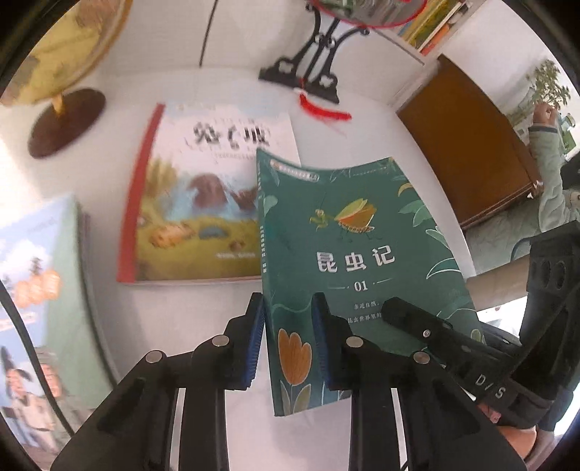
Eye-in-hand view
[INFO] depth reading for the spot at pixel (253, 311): 4.0 inches
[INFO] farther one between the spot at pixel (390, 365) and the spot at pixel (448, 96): The spot at pixel (448, 96)
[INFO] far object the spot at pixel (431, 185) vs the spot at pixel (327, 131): The spot at pixel (431, 185)
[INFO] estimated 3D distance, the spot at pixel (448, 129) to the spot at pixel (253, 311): 21.7 inches
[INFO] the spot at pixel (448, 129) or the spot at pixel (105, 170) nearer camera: The spot at pixel (105, 170)
